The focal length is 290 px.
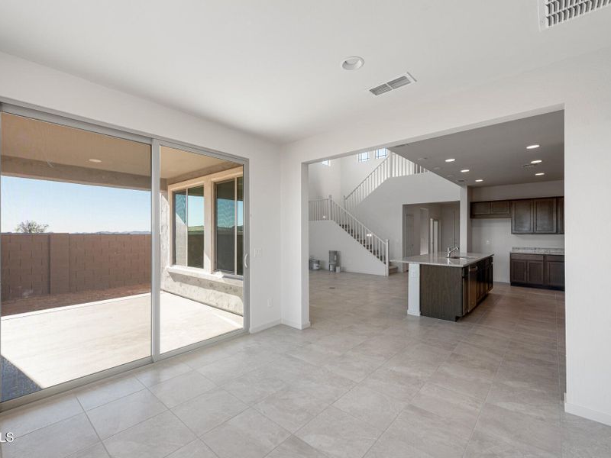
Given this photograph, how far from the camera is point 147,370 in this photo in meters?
3.07

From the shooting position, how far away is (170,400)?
8.26ft

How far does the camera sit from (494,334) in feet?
14.4

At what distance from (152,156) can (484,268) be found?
649 centimetres

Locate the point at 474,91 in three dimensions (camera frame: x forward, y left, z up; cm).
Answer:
(305, -169, 138)

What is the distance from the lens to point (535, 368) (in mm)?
3325

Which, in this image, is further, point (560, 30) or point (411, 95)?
point (411, 95)

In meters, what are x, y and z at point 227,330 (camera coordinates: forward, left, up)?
(4.10, 1.10, -1.43)

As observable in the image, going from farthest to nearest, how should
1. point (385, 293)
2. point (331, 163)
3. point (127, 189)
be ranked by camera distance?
point (331, 163), point (385, 293), point (127, 189)

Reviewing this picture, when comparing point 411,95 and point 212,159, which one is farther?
point 212,159

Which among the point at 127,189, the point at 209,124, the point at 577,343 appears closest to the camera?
the point at 577,343

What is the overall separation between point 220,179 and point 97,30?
225 centimetres

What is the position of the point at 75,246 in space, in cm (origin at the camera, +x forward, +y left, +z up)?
(275, 223, -17)

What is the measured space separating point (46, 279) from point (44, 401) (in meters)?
1.05

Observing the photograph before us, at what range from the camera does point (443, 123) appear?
3227 millimetres

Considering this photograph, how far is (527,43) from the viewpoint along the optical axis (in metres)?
2.36

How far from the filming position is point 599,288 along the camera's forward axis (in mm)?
2437

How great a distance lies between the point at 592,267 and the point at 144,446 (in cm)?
362

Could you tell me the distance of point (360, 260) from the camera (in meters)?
10.6

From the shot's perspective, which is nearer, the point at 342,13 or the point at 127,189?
the point at 342,13

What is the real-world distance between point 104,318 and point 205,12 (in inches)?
117

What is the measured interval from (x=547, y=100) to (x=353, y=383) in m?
3.09

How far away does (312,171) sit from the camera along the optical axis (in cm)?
1360
